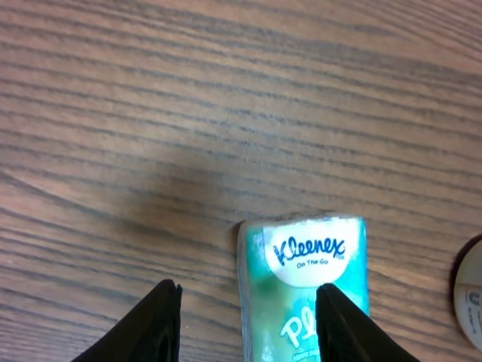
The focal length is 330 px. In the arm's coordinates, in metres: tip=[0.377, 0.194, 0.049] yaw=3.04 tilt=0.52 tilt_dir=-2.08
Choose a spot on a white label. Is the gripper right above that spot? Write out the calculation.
White label: at (310, 246)
Going straight down, the gripper lands at: (237, 271)
Offset right in the image ≈ 0.027 m
Offset up in the image ≈ 0.011 m
Image right, in the arm's axes = (cos(yaw), sin(yaw)) = (cos(3.04), sin(3.04)) = (-0.995, 0.101)
Image up, in the arm's axes = (-sin(yaw), cos(yaw)) = (-0.101, -0.995)
Move = offset right × image right + offset up × image up = 0.027 × (-0.995, 0.101) + 0.011 × (-0.101, -0.995) = (-0.028, -0.008) m
Goal = tip + move = (0.377, 0.194) + (-0.028, -0.008) = (0.349, 0.186) m
Distance to move = √((-0.028)² + (-0.008)²) = 0.029 m
Lined up (within 0.02 m)? 0.029 ≥ 0.02, so no
